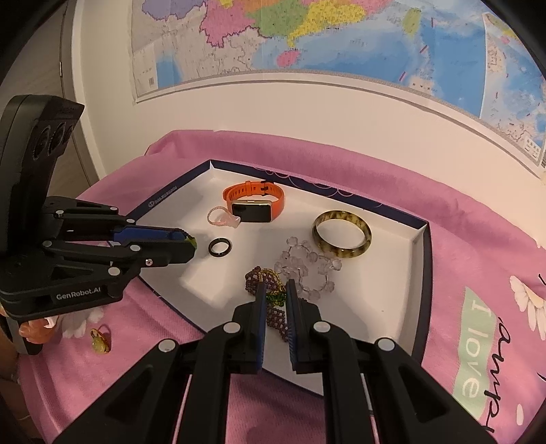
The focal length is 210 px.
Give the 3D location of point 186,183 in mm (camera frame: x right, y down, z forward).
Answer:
(-120, -73, 262)

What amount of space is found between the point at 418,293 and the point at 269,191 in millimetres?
201

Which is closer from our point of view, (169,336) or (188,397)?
(188,397)

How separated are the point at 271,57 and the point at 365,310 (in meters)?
0.346

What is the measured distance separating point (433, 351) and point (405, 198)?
8.01 inches

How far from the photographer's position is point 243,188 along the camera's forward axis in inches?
9.95

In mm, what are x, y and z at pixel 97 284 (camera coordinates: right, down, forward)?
(-86, 23, 73)

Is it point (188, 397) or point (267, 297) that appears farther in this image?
point (267, 297)

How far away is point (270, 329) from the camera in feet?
0.467

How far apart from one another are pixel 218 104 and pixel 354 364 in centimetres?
42.3

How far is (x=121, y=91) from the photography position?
1.420 feet

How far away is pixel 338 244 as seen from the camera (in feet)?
0.647

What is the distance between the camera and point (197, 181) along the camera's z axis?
0.909ft

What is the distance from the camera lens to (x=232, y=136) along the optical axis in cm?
34.3

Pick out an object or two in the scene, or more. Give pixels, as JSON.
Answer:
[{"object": "purple beaded bracelet", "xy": [259, 278]}]

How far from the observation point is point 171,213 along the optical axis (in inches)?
9.53

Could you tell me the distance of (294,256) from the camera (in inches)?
7.34

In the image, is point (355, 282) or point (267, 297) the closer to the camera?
point (267, 297)
